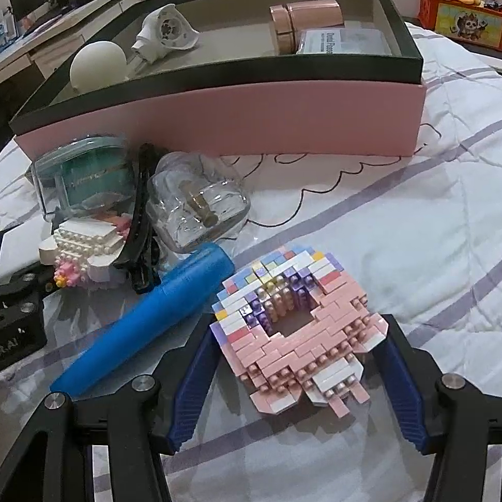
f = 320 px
1. How wide does the hand have to open to take the pink brick model near (314, 362) in cm?
about 4.7 cm
2. Say the depth of the pink brick model near (314, 362). (in cm)
about 8.9 cm
